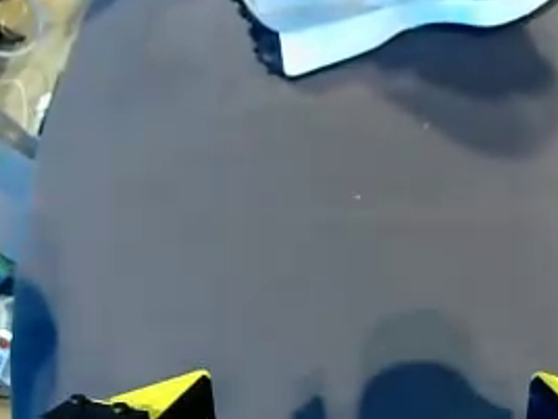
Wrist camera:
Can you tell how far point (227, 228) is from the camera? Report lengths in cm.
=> I'd say 29.3 centimetres.
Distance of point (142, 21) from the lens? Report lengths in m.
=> It's 0.397 metres away.
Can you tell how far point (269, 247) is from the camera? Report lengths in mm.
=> Roughly 280 millimetres.
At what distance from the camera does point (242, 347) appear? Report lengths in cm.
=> Somewhere near 26.5 centimetres.
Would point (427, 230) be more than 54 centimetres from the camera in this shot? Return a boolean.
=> false
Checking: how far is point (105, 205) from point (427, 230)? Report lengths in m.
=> I get 0.245 metres.
